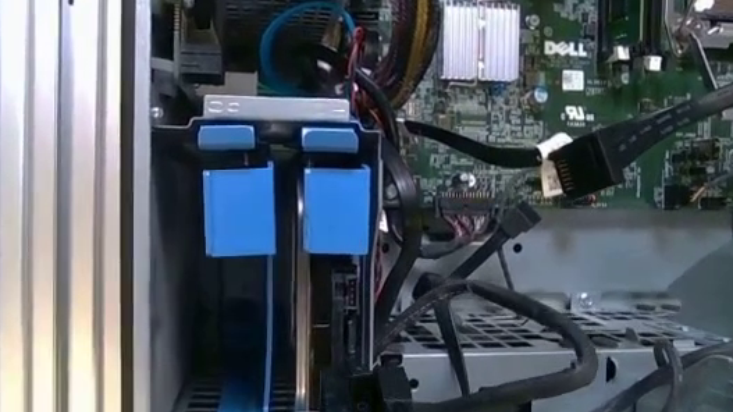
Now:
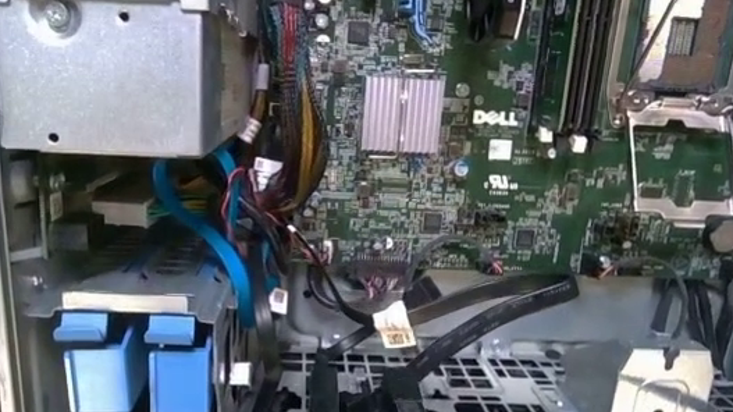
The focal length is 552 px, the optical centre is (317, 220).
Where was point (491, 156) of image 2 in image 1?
[565, 87]
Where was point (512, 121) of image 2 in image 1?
[581, 52]
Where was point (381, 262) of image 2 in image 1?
[466, 199]
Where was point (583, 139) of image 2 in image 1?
[657, 59]
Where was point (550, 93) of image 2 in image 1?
[621, 13]
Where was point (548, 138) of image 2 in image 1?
[625, 55]
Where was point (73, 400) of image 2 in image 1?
[209, 234]
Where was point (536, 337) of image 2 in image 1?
[626, 289]
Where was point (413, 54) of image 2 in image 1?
out of view
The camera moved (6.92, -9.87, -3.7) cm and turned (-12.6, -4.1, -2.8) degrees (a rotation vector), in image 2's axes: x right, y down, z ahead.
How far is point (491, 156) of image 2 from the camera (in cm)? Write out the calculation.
In image 1: (565, 87)
Lens distortion: small
With the camera's turn undone = (565, 87) rotated by (12.6, 4.1, 2.8) degrees = (648, -44)
Parallax in y = -44 − 156 = -200 px
Pixels from centre = -44 − 220 = -264 px
Depth = (focal length × move down − pixels from centre × move ahead) ÷ parallax = (552 × (-9.87) − (-264) × (-3.7)) ÷ (-200) = (-5448.24 − 976.8) ÷ (-200) = -6425.04 ÷ (-200) = 32.1 cm
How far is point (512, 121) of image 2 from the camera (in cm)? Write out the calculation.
In image 1: (581, 52)
Lens distortion: small
With the camera's turn undone = (581, 52) rotated by (12.6, 4.1, 2.8) degrees = (673, -86)
Parallax in y = -86 − 121 = -207 px
Pixels from centre = -86 − 220 = -306 px
Depth = (focal length × move down − pixels from centre × move ahead) ÷ parallax = (552 × (-9.87) − (-306) × (-3.7)) ÷ (-207) = (-5448.24 − 1132.2) ÷ (-207) = -6580.44 ÷ (-207) = 31.8 cm
